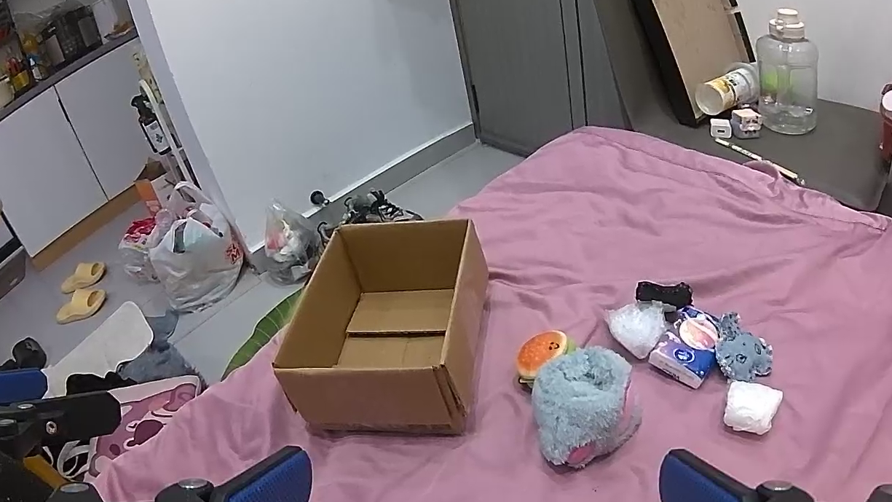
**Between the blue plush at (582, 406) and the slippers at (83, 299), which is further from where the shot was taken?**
the slippers

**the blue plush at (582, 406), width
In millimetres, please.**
76 mm

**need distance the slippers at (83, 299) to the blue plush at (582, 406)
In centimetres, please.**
196.2 cm

